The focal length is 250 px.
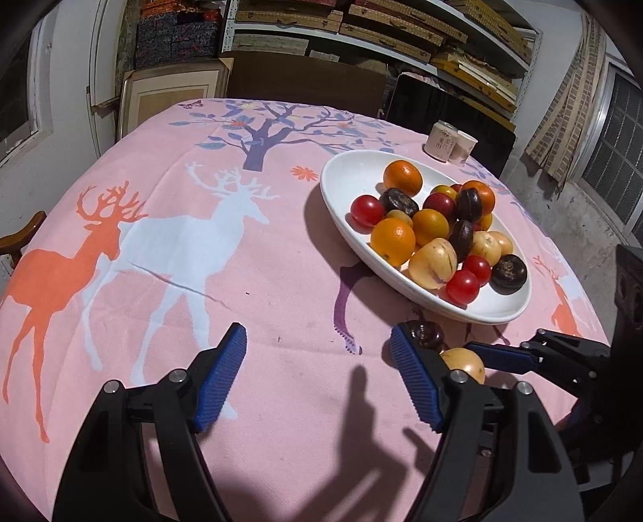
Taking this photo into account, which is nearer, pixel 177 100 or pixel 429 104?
pixel 177 100

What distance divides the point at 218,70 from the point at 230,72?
0.066 metres

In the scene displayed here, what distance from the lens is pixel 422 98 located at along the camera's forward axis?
1.032 meters

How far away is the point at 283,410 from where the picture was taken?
11.2 cm

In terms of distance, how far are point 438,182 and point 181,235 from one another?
32.9 centimetres

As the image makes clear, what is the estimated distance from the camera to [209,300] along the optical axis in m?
0.144

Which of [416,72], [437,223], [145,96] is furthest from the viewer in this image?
[416,72]

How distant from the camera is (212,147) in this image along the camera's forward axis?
0.934ft

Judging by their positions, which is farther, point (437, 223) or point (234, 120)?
point (234, 120)

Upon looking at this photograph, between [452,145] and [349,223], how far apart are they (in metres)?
0.447

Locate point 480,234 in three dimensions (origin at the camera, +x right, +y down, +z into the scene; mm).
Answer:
(166, -31, 214)

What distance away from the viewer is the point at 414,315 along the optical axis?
171 mm

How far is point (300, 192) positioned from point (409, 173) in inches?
4.81

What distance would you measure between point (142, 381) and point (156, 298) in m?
0.056

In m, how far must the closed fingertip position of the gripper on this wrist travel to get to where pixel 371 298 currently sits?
0.059

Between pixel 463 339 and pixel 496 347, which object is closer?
pixel 496 347

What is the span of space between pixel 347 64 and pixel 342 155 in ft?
3.883

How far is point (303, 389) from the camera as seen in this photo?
0.123 m

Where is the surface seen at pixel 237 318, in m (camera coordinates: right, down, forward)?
(-0.049, 0.033, 0.142)

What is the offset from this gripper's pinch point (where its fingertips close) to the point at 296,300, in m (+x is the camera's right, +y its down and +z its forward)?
(-0.014, -0.011, 0.030)

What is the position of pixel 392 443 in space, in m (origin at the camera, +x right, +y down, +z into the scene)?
(0.042, 0.101, 0.109)

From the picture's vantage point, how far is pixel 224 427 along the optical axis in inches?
3.81

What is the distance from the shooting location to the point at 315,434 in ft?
0.350

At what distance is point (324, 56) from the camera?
0.979 metres

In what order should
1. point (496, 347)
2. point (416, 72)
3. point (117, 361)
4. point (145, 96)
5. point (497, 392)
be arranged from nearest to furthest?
point (497, 392) → point (117, 361) → point (496, 347) → point (145, 96) → point (416, 72)

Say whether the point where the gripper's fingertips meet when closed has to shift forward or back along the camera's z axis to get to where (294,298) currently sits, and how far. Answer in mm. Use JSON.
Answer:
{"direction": "forward", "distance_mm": 31}

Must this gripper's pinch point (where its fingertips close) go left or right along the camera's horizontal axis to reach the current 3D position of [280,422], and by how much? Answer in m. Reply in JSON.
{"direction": "left", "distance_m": 0.019}
